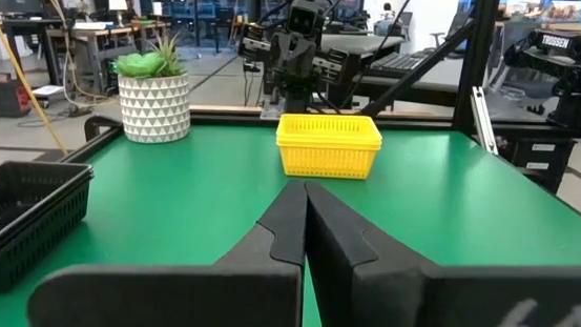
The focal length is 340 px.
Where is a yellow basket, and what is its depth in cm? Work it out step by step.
Position in the image: (329, 144)
Endpoints: (277, 144), (379, 148)
Span in pixels = √((379 - 277)² + (148 - 144)²) = 102 px
Real span ≈ 14.9 cm
Depth = focal length × real span / span in pixels = 340 × 14.9 / 102 = 49.7 cm
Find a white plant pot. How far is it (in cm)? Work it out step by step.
Position in the image: (154, 97)
Endpoints: (120, 110), (188, 107)
Span in pixels = √((188 - 120)² + (110 - 107)²) = 68 px
Real span ≈ 12.7 cm
Depth = focal length × real span / span in pixels = 340 × 12.7 / 68 = 63.5 cm
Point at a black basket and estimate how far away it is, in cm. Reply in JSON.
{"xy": [40, 186], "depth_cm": 41.9}
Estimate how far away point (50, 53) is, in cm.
406.6
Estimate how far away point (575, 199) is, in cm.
207.7
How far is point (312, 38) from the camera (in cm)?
57.9
